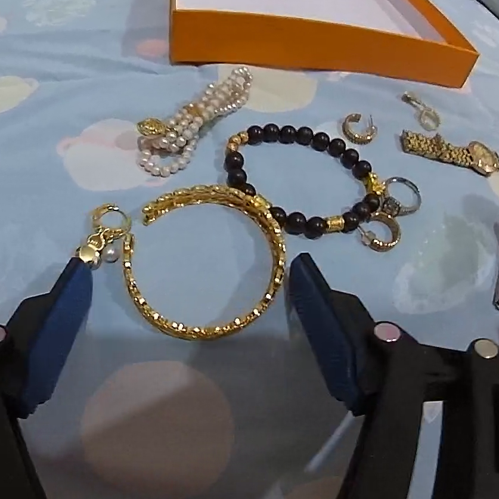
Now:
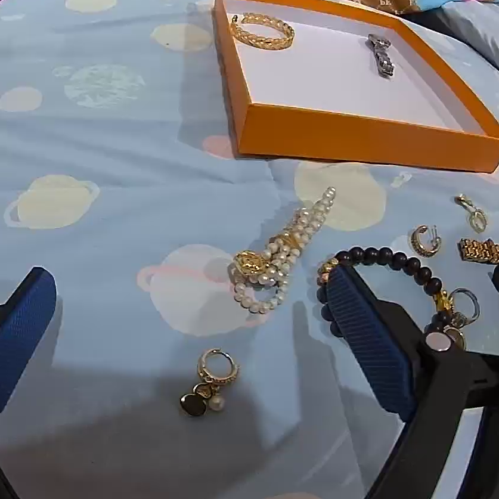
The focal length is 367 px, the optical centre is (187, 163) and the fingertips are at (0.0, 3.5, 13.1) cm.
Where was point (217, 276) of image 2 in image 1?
[127, 145]
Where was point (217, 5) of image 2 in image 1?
out of view
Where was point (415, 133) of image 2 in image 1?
[361, 35]
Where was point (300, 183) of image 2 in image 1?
[224, 73]
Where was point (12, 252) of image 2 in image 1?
out of view
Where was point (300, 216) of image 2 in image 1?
[205, 89]
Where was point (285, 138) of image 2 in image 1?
[219, 42]
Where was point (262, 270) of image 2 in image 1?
[161, 133]
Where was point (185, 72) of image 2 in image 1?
out of view
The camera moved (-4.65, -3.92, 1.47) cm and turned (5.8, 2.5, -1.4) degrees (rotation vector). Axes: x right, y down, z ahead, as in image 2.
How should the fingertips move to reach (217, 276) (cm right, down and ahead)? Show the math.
Match in image 1: (127, 145)
Lens distortion: small
Corrected for the turn = (127, 145) rotated by (-5.8, -2.5, 1.4) degrees = (110, 181)
Disparity in x = 110 − 217 = -107 px
Pixels from centre = 110 − 187 = -77 px
Depth = (focal length × move right − pixels from centre × move ahead) / disparity = (367 × (-4.65) − (-77) × 1.47) / (-107) = (-1706.55 − (-113.19)) / (-107) = -1593.36 / (-107) = 14.9 cm
Right of the camera ≈ 1.3 cm
Down from the camera ≈ 4.8 cm
Offset = (right, down, depth) − fingertips = (1.3, 4.8, 14.9) − (0.0, 3.5, 13.1) = (1.3, 1.3, 1.8) cm
Between the fingers? no
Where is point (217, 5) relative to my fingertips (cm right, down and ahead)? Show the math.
Match in image 1: out of view, so can't triangulate
Depth ≈ 29.9 cm
Right of the camera ≈ 2.6 cm
Down from the camera ≈ -13.8 cm
Offset = (right, down, depth) − fingertips = (2.6, -13.8, 29.9) − (0.0, 3.5, 13.1) = (2.6, -17.3, 16.8) cm
Between the fingers? no
